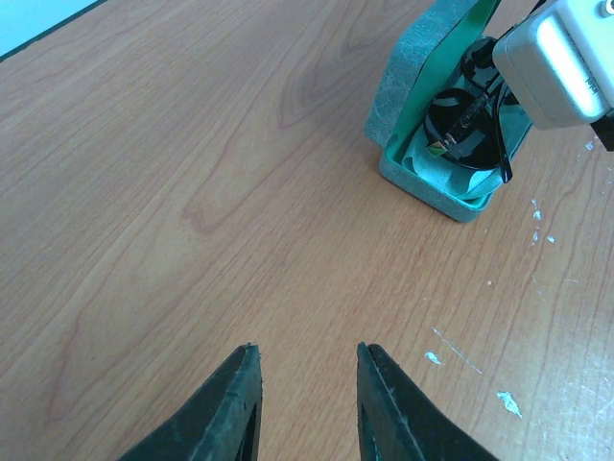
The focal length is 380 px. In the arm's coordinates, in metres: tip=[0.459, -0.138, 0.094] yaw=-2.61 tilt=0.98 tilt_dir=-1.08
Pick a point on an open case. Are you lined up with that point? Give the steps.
Open case: pixel (427, 197)
Spot straight below the gripper: (299, 408)
Gap right in the image ~ 0.073 m
Gap up in the image ~ 0.112 m
Image right, in the arm's axes = (cos(yaw), sin(yaw)) = (cos(-2.61), sin(-2.61)) = (-0.862, -0.507)
Image up, in the arm's axes = (-sin(yaw), cos(yaw)) = (0.507, -0.862)
Move = gap right * image right + gap up * image up = 0.073 * (-0.862, -0.507) + 0.112 * (0.507, -0.862) = (-0.006, -0.134) m
Target = tip + move = (0.459, -0.138) + (-0.006, -0.134) = (0.453, -0.272) m
Length of the move = sqrt((-0.006)**2 + (-0.134)**2) = 0.134 m
Lined up (within 0.02 m)? 0.134 >= 0.02, so no
